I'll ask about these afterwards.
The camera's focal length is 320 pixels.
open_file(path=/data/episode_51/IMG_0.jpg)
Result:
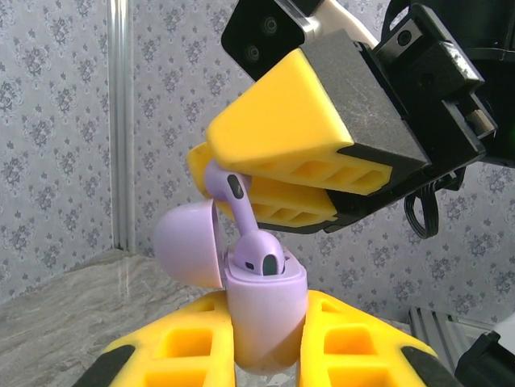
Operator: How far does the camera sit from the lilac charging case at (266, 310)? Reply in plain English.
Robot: As far as I can tell, the lilac charging case at (266, 310) is 7.0 centimetres from the camera.
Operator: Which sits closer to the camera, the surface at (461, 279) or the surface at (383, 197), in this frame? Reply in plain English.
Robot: Checking the surface at (461, 279) against the surface at (383, 197), the one with less depth is the surface at (383, 197).
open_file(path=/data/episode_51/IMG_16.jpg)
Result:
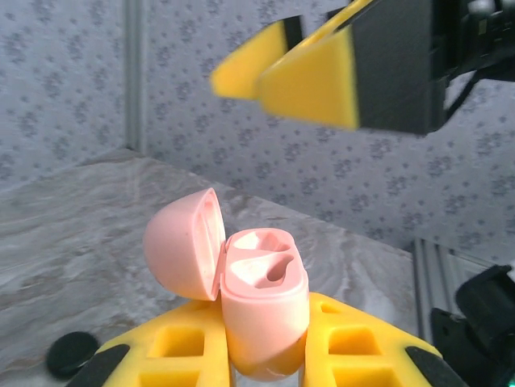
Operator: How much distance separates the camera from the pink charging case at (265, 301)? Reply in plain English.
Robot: The distance between the lens and the pink charging case at (265, 301) is 6.3 centimetres.
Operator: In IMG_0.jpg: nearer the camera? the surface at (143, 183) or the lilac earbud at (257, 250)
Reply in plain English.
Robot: Looking at the surface at (143, 183) and the lilac earbud at (257, 250), the camera sits closer to the lilac earbud at (257, 250).
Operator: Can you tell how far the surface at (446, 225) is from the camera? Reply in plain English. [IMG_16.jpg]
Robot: In camera coordinates, the surface at (446, 225) has a depth of 64.5 centimetres.
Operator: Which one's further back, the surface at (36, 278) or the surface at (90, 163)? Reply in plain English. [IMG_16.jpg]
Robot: When the surface at (36, 278) and the surface at (90, 163) are compared by camera distance, the farther is the surface at (90, 163).
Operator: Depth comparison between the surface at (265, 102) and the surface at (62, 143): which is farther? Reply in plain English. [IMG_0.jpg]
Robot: Of the surface at (265, 102) and the surface at (62, 143), the more remote from the camera is the surface at (62, 143).
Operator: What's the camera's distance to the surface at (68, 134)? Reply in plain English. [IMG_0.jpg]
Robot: From the lens, the surface at (68, 134) is about 67.0 centimetres away.
